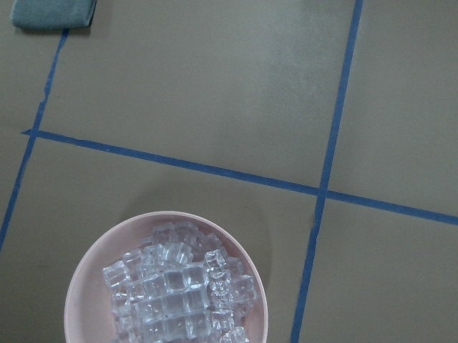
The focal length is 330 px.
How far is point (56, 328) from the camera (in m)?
0.423
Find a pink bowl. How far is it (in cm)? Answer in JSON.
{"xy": [88, 317], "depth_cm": 35.6}
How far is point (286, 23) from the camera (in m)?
0.455
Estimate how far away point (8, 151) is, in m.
0.466
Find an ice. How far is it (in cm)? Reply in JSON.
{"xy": [115, 273], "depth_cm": 37.5}
